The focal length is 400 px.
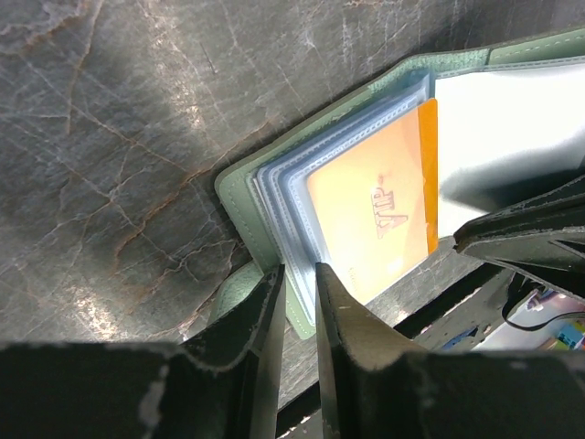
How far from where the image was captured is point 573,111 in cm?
15.6

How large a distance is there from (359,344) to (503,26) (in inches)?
5.62

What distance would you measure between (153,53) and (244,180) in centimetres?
4.3

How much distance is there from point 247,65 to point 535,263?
156 millimetres

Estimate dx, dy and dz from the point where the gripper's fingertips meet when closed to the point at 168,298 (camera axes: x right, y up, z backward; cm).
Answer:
(-4.3, -0.7, 1.7)

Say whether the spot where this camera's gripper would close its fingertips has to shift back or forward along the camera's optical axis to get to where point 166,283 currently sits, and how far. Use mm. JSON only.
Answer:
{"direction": "back", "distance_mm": 21}

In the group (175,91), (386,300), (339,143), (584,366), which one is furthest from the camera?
(386,300)

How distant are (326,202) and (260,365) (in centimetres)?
7.5

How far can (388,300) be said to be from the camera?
0.23 metres

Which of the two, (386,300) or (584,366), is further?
(386,300)

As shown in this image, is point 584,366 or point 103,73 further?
point 103,73

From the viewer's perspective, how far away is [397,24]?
122 mm

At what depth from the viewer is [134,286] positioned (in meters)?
0.12

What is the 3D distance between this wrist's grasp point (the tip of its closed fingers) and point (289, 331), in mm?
48

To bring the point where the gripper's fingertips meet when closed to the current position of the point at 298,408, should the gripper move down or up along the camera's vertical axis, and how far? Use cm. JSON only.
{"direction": "down", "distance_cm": 10.1}

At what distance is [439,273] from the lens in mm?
249

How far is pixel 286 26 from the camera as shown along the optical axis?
103 mm

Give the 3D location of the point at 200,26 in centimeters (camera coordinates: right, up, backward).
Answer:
(-2.1, 4.4, -9.1)

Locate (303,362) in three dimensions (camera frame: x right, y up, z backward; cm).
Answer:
(0.6, -7.7, -21.1)

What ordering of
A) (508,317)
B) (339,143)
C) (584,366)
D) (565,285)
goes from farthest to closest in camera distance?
(508,317) → (565,285) → (339,143) → (584,366)

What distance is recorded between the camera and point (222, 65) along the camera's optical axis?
0.10 metres

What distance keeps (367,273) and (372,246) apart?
1.5 centimetres

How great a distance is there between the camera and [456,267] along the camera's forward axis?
10.21 inches

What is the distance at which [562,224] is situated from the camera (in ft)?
0.50

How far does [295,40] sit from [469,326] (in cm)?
31.7

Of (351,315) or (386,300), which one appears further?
(386,300)

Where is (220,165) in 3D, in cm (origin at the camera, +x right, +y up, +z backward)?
(-2.1, 1.5, -11.5)
